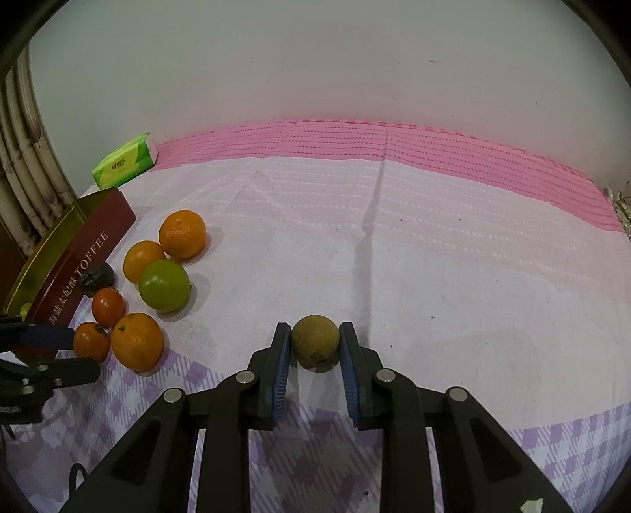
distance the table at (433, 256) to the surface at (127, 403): 9.0 inches
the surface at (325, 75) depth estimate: 11.7 inches
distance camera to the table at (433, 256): 6.1 inches
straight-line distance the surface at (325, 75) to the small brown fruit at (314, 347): 15.4 inches
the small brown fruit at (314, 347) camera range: 4.1 inches
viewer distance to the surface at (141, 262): 5.9 inches
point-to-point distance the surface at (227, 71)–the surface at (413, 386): 19.7 inches
